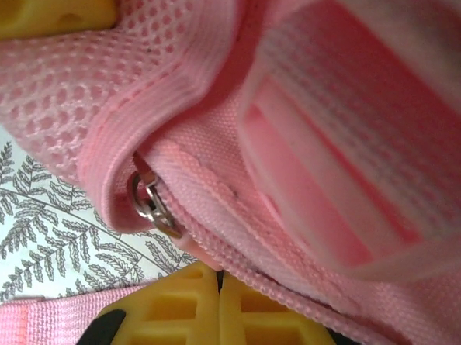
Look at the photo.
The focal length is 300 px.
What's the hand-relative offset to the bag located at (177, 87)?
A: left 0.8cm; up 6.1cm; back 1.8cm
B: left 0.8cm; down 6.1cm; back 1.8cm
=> A
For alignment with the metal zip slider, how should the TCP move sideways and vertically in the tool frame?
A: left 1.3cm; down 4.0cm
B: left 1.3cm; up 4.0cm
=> B
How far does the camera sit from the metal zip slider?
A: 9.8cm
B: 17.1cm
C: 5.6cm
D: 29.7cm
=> C
